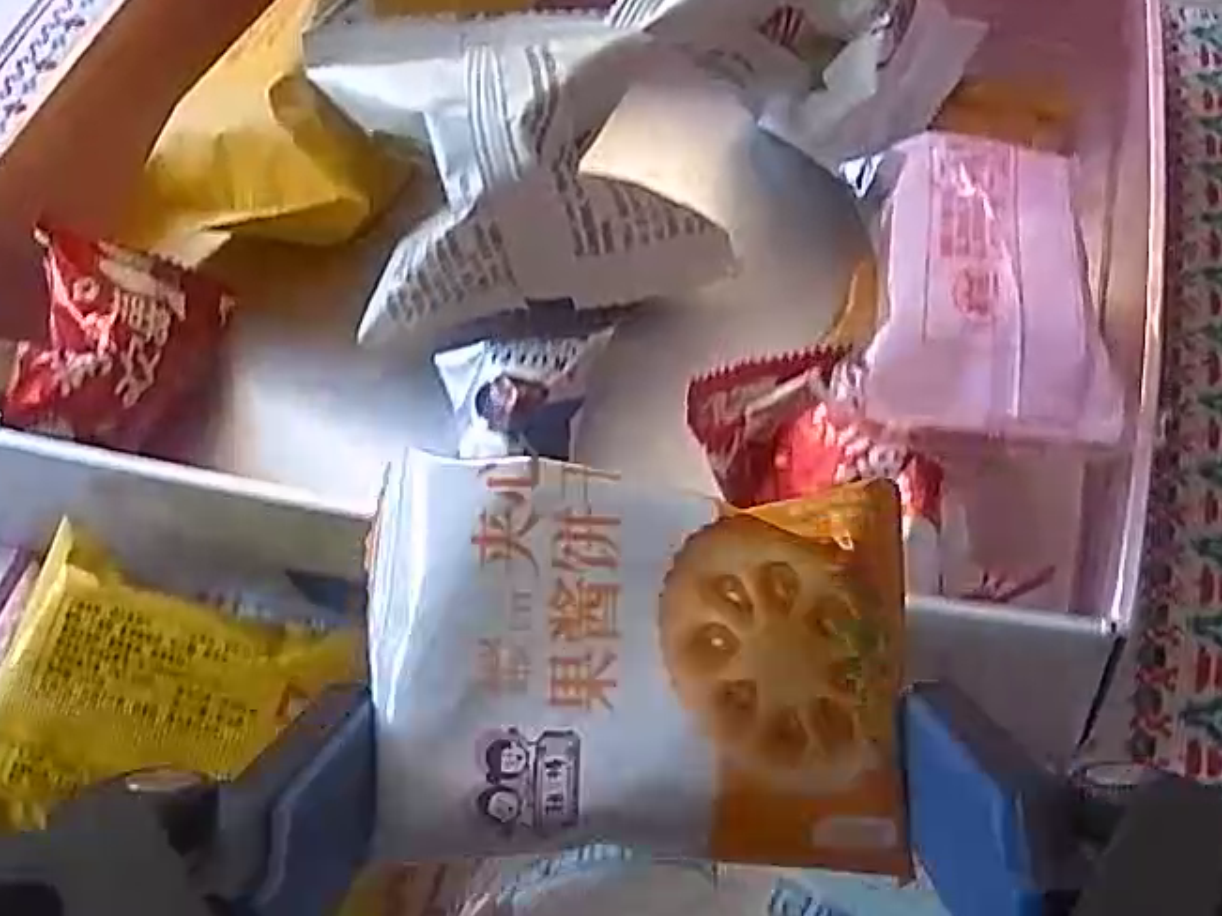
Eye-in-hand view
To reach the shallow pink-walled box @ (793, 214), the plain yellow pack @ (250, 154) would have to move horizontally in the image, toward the right.
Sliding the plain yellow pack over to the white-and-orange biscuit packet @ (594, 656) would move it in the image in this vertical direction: down.
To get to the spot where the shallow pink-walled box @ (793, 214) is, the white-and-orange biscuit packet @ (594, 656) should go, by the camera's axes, 2 inches right, 3 inches up and 7 inches forward.
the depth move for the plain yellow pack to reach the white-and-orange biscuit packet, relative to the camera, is closer
